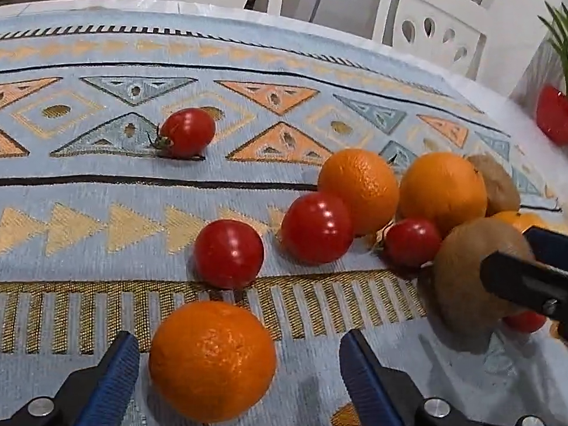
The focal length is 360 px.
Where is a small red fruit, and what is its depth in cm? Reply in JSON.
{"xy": [228, 247], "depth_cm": 13.8}
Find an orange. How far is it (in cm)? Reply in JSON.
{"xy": [212, 355], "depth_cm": 9.7}
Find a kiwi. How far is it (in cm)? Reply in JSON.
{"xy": [468, 308], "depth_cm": 14.9}
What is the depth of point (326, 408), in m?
0.130
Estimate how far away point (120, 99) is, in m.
0.216
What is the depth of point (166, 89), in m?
0.233
